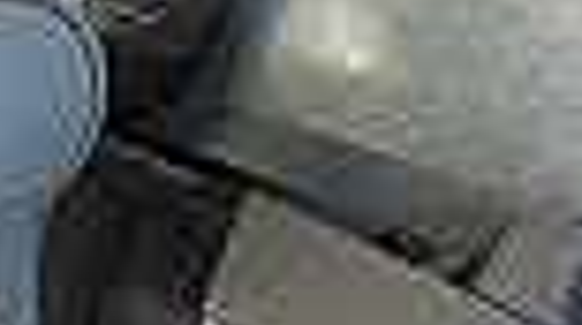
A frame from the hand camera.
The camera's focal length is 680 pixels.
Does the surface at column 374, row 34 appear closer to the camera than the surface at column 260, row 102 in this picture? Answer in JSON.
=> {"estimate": true}
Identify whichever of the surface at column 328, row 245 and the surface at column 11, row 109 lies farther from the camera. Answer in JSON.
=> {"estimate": "surface at column 328, row 245"}
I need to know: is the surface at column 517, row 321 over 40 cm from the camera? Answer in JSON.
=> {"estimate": false}
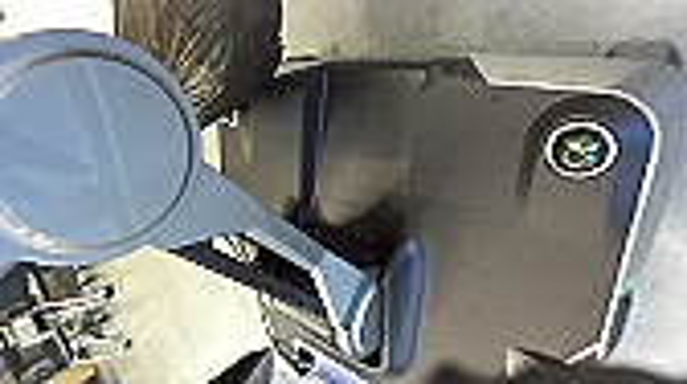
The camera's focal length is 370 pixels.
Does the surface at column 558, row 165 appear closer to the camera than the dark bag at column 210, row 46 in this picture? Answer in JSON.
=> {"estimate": true}
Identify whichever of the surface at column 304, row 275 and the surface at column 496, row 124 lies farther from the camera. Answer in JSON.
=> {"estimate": "surface at column 304, row 275"}
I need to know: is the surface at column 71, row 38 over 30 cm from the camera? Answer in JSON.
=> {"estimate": false}
